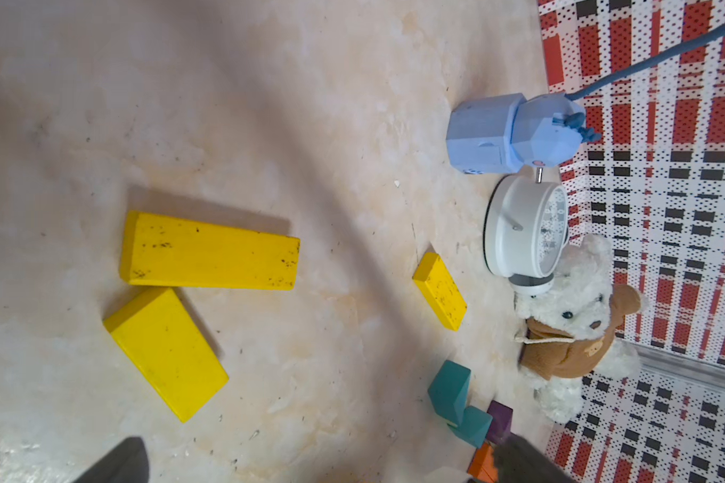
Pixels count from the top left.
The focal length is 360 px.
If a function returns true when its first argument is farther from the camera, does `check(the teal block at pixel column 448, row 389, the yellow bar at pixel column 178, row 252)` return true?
yes

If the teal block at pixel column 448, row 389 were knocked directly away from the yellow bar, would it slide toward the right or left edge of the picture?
right

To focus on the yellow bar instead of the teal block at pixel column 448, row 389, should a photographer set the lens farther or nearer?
nearer

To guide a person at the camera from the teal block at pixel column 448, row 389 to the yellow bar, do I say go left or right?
left

